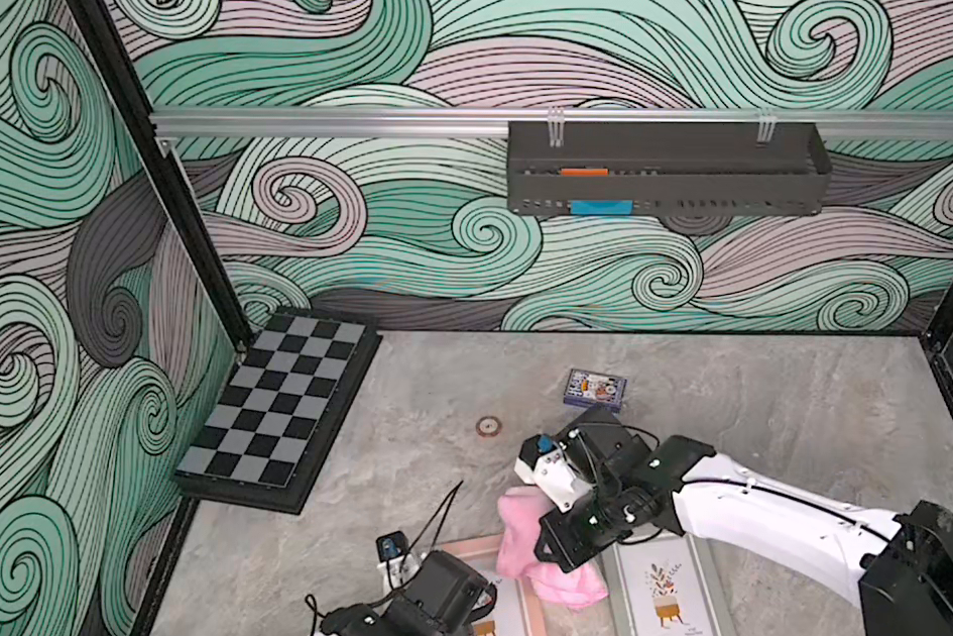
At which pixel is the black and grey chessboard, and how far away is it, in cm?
(264, 443), 104.6 cm
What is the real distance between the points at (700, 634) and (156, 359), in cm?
82.4
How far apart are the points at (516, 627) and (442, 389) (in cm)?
42.3
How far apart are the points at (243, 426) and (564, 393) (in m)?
0.477
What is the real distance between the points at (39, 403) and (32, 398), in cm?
1.4
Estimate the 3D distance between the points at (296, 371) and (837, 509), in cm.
87.1
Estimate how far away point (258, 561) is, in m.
0.968
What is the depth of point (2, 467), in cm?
73.9
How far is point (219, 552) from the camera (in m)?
0.977
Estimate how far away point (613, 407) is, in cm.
112.6
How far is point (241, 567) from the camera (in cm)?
96.3
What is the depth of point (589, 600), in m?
0.844
